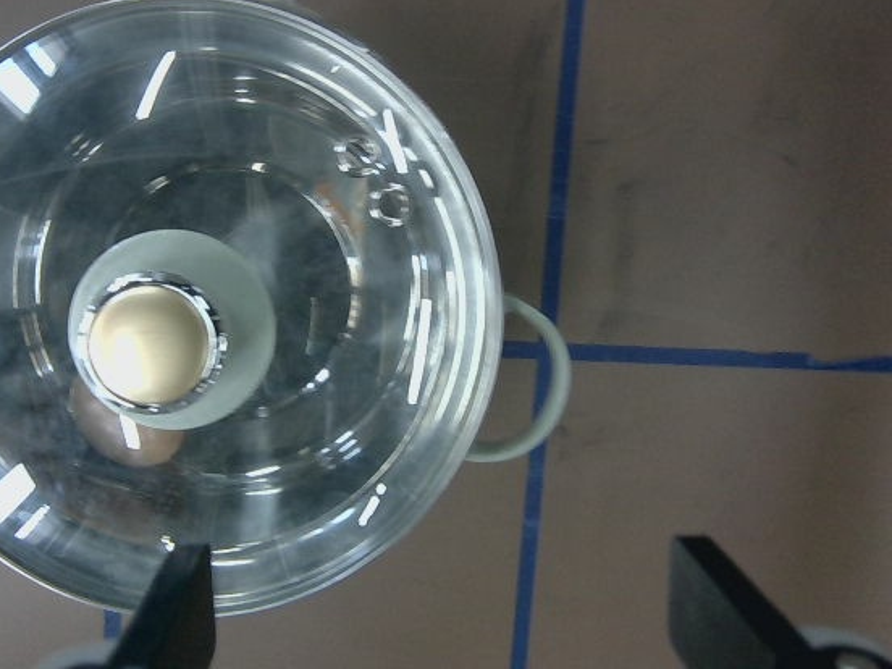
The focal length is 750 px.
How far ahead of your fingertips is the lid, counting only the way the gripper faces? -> 68 mm
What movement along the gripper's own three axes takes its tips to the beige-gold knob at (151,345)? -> 78 mm left, then 35 mm up, then 60 mm forward
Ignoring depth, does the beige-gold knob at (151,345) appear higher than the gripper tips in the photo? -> yes
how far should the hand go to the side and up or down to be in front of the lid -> 70 mm left, then 51 mm up
